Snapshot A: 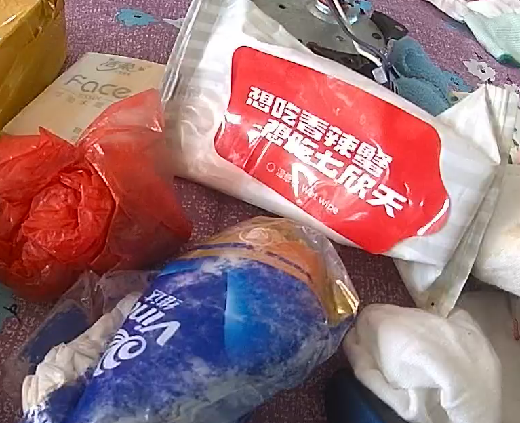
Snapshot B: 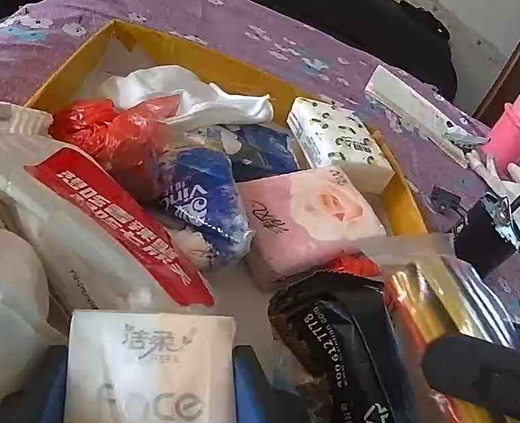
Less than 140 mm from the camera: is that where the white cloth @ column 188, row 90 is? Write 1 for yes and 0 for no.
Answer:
0
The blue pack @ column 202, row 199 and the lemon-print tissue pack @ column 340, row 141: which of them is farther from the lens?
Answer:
The lemon-print tissue pack.
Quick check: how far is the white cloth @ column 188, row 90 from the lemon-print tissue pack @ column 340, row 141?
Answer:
103 mm.
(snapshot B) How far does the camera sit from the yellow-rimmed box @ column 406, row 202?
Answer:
277 mm.
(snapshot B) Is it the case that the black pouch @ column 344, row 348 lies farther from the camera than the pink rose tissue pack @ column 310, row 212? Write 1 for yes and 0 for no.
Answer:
0
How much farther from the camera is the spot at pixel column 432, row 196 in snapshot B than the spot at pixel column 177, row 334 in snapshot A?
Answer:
322 mm.
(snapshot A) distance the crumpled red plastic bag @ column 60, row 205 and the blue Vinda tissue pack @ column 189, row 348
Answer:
51 mm.
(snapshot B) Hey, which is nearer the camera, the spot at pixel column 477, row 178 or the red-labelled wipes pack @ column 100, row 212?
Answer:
The red-labelled wipes pack @ column 100, row 212.
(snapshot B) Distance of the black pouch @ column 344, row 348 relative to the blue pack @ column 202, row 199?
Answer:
85 mm.
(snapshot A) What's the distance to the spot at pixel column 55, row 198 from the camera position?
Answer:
99 mm.
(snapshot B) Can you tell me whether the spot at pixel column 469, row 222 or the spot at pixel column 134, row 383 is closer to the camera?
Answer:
The spot at pixel column 134, row 383.
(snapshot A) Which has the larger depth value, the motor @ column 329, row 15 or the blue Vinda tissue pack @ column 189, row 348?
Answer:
The motor.
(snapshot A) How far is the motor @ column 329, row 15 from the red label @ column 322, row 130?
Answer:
64 mm.
